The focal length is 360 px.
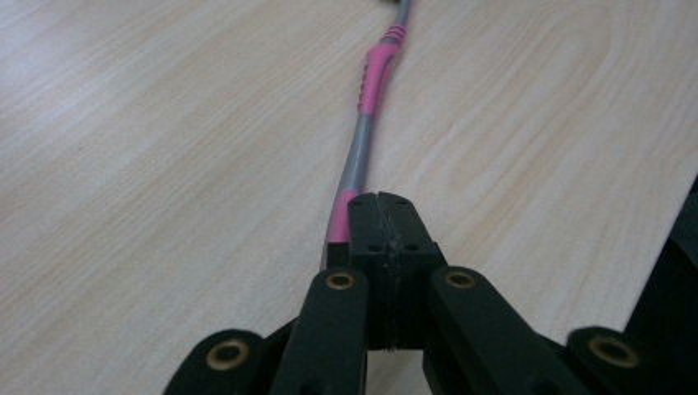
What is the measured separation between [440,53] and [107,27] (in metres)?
0.15

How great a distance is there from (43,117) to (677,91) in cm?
25.8

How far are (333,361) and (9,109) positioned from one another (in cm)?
17.4

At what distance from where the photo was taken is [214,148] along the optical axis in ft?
0.44

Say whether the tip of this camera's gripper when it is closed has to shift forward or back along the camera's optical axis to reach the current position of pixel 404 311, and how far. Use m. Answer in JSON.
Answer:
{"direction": "back", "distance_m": 0.037}

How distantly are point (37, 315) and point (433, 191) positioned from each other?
0.13 metres

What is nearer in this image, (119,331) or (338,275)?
(338,275)

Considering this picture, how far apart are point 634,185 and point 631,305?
4.5 cm

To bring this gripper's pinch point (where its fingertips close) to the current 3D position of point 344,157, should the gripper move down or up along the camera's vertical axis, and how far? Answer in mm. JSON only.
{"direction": "up", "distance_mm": 23}

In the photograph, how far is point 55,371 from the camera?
10.2 cm

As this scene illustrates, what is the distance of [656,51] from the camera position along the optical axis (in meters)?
0.16

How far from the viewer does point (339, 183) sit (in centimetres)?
12.8

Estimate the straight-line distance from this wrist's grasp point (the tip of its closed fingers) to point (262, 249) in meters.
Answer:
0.04

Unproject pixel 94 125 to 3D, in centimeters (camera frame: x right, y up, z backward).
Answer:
(-10.0, 2.8, -14.0)

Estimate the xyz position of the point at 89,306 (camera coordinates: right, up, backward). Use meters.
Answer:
(-0.081, -0.034, -0.110)

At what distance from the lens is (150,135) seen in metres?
0.14

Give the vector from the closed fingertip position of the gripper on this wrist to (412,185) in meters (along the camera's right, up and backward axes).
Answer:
(0.013, 0.012, -0.015)

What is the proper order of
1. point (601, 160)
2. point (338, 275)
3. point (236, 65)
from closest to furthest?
1. point (338, 275)
2. point (601, 160)
3. point (236, 65)

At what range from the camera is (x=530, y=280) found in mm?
113

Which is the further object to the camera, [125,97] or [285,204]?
[125,97]

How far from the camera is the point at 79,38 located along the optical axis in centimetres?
16.1

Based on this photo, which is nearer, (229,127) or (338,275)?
(338,275)

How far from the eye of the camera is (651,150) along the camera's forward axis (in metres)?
0.13

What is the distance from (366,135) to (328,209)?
3.2 cm

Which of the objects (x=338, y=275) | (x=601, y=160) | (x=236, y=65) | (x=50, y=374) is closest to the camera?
(x=338, y=275)

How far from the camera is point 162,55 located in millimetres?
156

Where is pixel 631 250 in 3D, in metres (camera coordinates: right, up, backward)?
(0.093, -0.018, -0.117)
